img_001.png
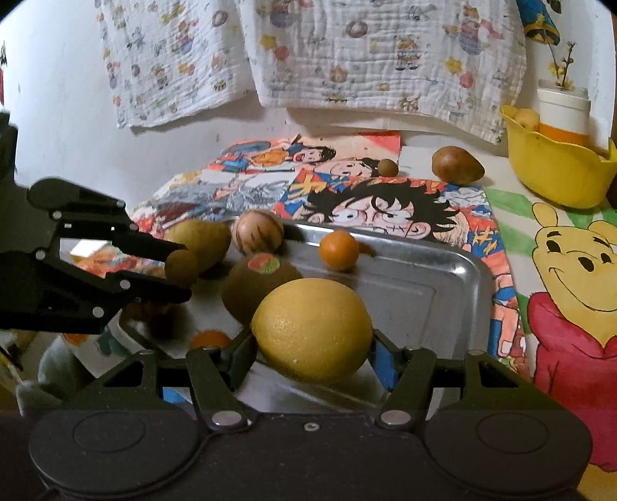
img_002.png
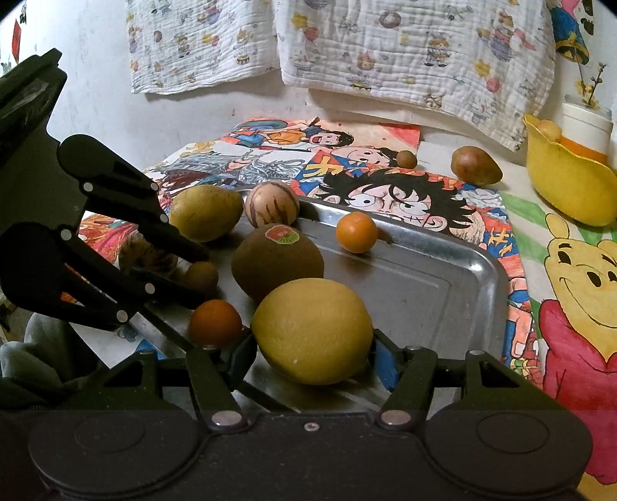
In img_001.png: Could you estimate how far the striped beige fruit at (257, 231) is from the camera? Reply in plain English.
Its depth is about 26.0 centimeters.
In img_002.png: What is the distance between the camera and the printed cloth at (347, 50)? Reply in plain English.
Around 37.9 centimeters.
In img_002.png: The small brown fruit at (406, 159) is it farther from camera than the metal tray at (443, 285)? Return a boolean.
True
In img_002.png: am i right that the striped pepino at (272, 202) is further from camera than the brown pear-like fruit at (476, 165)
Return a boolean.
False
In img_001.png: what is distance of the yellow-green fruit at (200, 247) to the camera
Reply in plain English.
It's about 25.3 centimeters away.
